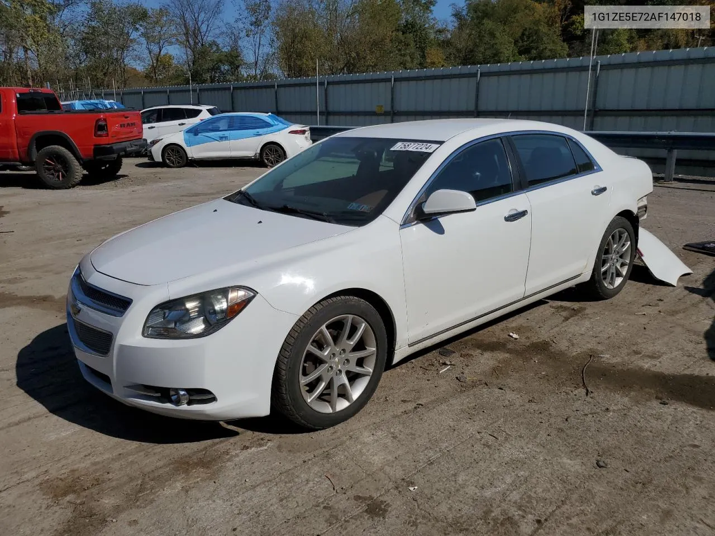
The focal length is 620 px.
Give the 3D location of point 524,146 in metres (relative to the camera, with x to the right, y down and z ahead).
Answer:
(1.24, -0.90, 4.61)

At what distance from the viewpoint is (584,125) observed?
53.7ft

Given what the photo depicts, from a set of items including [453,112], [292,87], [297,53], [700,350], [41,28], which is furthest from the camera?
[297,53]

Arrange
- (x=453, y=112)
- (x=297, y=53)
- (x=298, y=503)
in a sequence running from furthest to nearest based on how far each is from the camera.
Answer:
(x=297, y=53)
(x=453, y=112)
(x=298, y=503)

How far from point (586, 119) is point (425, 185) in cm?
1416

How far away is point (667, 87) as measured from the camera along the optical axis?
14836 millimetres

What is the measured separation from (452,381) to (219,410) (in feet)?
5.26

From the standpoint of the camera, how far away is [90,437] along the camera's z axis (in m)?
3.41

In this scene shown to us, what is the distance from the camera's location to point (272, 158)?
643 inches

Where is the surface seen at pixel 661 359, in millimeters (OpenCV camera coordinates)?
(2099, 631, 4305)

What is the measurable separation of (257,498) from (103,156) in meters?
11.5

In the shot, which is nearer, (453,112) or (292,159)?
(292,159)

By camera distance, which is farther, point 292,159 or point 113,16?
point 113,16

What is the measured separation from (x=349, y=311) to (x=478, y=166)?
1544mm

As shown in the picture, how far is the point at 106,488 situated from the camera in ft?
9.71

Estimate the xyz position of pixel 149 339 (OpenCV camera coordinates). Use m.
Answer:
(-1.01, 0.35, 3.02)

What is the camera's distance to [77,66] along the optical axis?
4528cm

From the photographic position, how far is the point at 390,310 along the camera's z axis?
3588 millimetres

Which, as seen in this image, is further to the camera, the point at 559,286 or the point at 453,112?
the point at 453,112

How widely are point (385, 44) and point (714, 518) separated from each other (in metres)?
40.8

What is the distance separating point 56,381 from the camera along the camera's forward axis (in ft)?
13.4

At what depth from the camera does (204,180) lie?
1416 centimetres

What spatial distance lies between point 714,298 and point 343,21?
39561 millimetres
